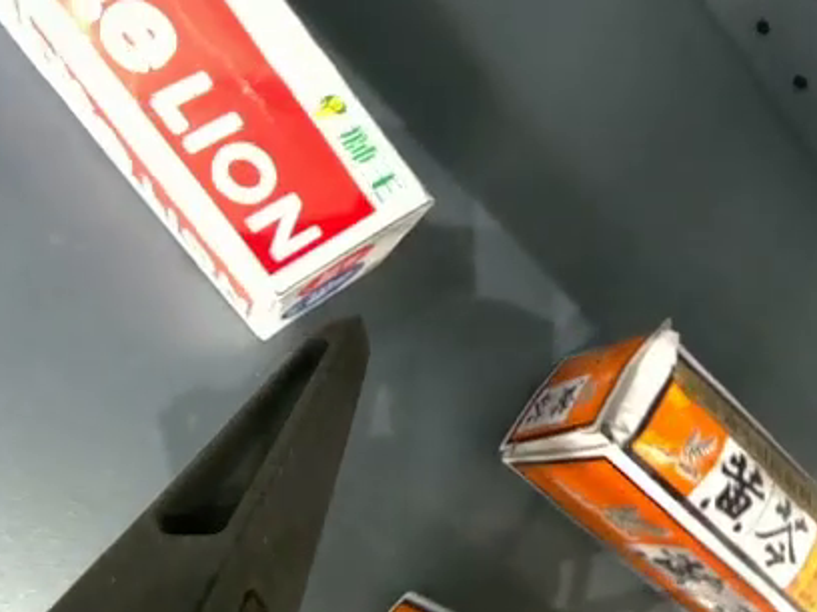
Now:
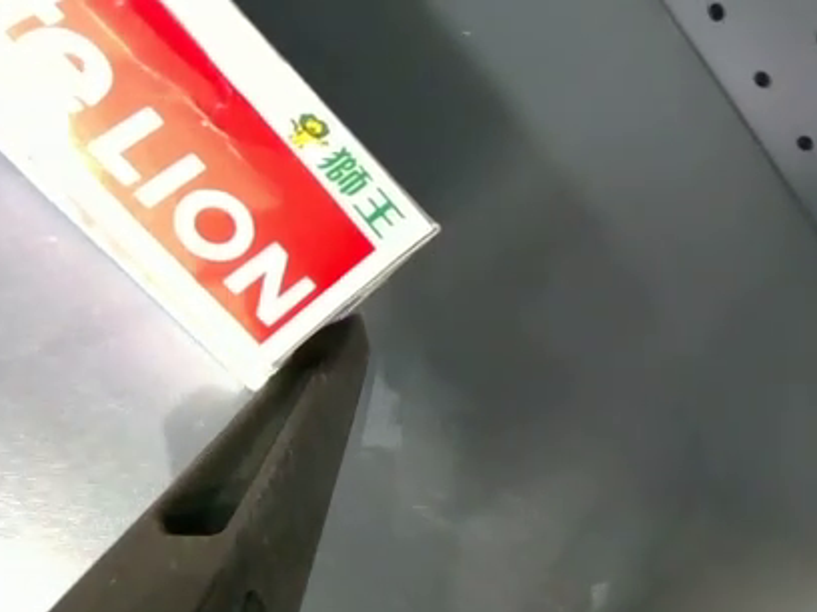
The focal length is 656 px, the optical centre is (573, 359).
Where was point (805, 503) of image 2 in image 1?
[738, 295]
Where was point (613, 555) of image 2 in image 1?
[557, 314]
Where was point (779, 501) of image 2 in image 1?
[713, 290]
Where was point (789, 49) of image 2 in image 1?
out of view
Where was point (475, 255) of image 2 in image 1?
[419, 45]
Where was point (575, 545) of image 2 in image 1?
[521, 300]
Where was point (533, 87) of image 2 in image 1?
out of view
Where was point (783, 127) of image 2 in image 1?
out of view
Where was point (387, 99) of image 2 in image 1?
out of view
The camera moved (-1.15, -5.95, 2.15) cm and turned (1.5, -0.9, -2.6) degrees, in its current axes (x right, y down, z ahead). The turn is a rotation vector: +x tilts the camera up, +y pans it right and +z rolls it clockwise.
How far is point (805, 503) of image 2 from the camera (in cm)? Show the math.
In image 1: (738, 295)
Lens distortion: small
Corrected for the turn = (738, 295) rotated by (-1.5, 0.9, 2.6) degrees = (751, 320)
Disparity in y = 320 − 503 = -183 px
Pixels from centre = 320 − 359 = -39 px
Depth = (focal length × move down − pixels from centre × move ahead) ÷ disparity = (656 × (-5.95) − (-39) × 2.15) ÷ (-183) = (-3903.2 − (-83.85)) ÷ (-183) = -3819.35 ÷ (-183) = 20.9 cm
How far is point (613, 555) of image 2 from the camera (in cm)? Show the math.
In image 1: (557, 314)
Lens distortion: small
Corrected for the turn = (557, 314) rotated by (-1.5, 0.9, 2.6) degrees = (569, 331)
Disparity in y = 331 − 555 = -224 px
Pixels from centre = 331 − 359 = -28 px
Depth = (focal length × move down − pixels from centre × move ahead) ÷ disparity = (656 × (-5.95) − (-28) × 2.15) ÷ (-224) = (-3903.2 − (-60.2)) ÷ (-224) = -3843 ÷ (-224) = 17.2 cm
